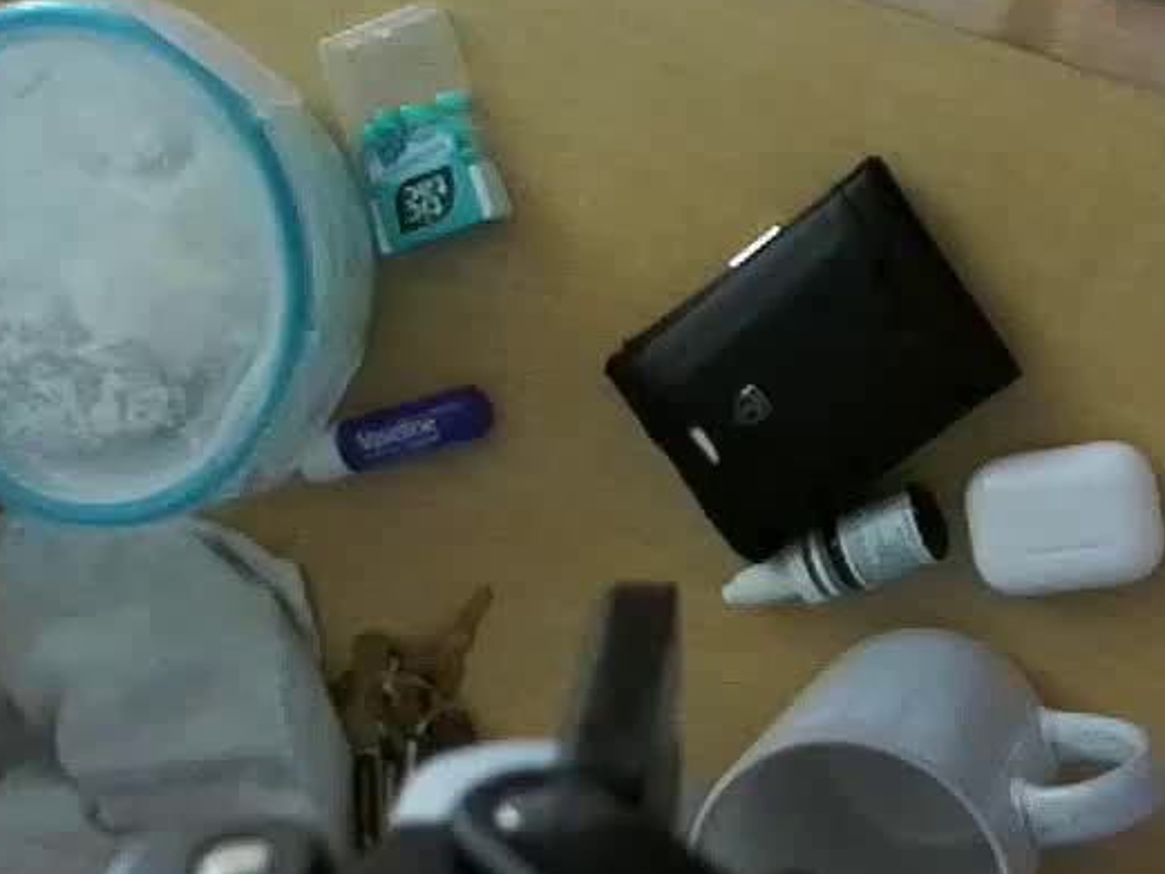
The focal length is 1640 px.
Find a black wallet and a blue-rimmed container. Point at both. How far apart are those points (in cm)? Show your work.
Black wallet: at (828, 352), depth ≈ 50.6 cm
Blue-rimmed container: at (124, 347), depth ≈ 51.1 cm
Gap across the image ≈ 21.9 cm
Depth gap = 51.1 − 50.6 = 0.5 cm
Distance = √(gap across the image² + depth gap²) = √(21.9² + 0.5²) = 21.9 cm
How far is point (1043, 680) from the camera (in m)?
0.536
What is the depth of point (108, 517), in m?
0.515
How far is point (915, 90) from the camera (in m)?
0.510
